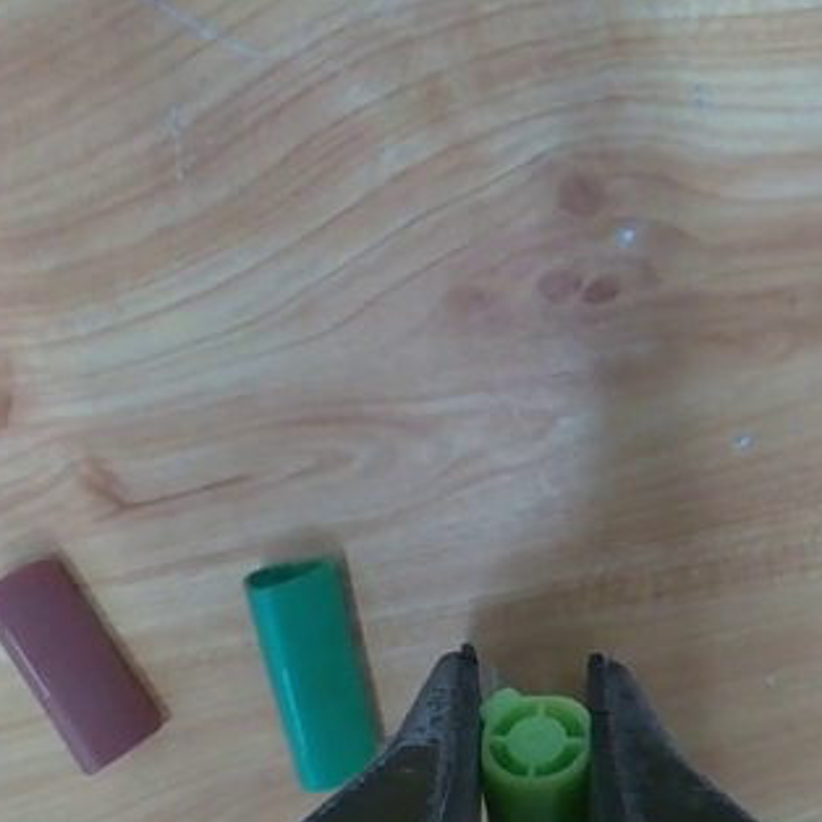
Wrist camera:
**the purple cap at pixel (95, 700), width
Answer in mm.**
Approximately 13 millimetres

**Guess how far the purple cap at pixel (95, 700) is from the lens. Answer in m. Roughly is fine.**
Approximately 0.16 metres

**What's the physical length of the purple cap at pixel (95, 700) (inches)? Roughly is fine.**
Approximately 1 inch

